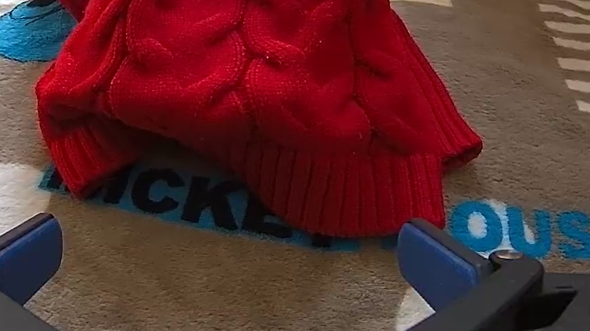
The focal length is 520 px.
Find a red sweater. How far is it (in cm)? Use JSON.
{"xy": [236, 47], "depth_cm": 25.4}
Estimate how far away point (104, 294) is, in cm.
22.6
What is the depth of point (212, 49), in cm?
25.3
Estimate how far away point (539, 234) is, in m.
0.226
